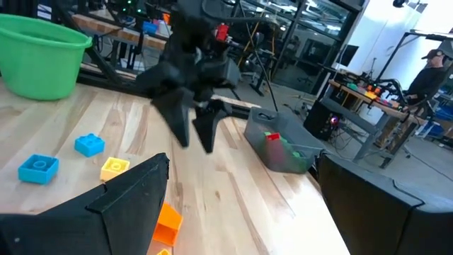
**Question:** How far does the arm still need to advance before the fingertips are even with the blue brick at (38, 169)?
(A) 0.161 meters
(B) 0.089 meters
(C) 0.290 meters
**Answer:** (A)

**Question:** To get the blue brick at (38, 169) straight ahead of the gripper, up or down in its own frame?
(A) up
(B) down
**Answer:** (B)

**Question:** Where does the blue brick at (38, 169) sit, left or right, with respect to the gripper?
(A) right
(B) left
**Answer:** (B)

